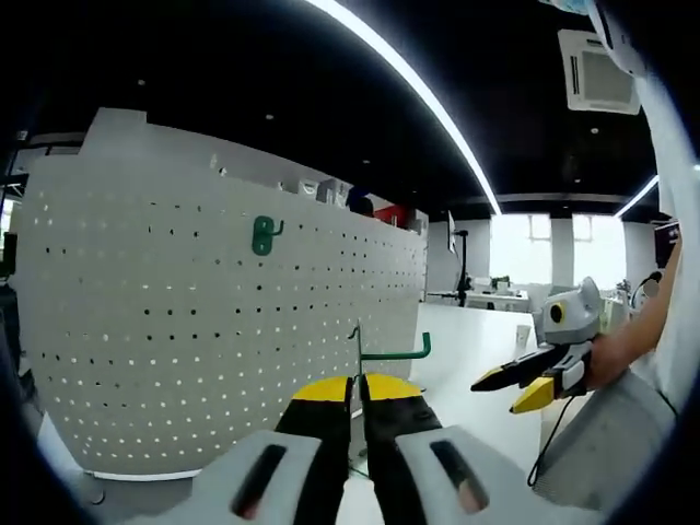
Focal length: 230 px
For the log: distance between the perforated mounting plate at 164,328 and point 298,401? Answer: 185 millimeters
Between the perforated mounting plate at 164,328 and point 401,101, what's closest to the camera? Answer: The perforated mounting plate at 164,328
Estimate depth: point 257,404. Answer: 240 millimeters
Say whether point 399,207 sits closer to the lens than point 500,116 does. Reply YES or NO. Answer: NO
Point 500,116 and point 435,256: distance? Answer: 3631 millimeters
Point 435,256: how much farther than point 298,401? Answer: 5157 millimeters
